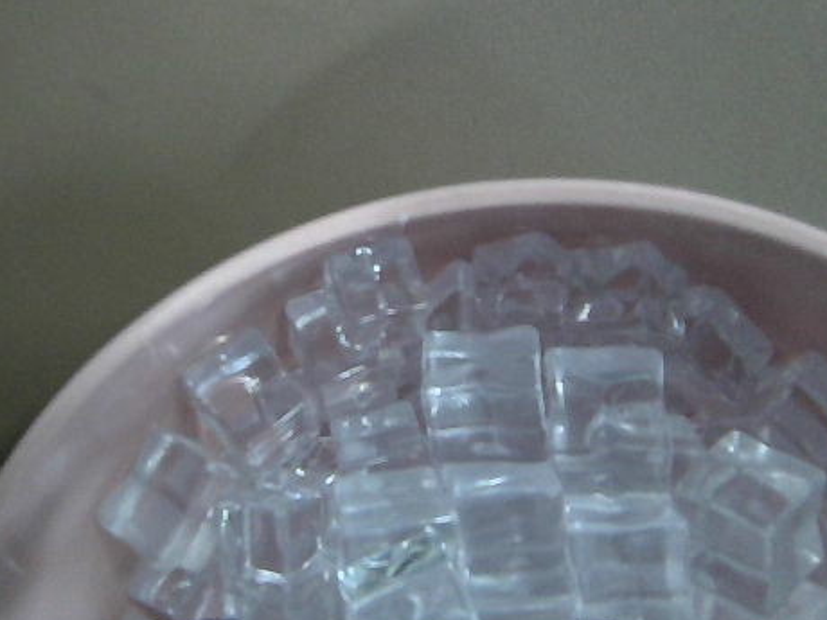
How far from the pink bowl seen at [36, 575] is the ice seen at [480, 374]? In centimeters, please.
9.6 cm

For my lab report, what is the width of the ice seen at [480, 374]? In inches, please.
0.9 in

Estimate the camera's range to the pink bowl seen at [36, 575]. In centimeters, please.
16.4 cm

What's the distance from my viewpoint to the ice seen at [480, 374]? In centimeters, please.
16.8 cm

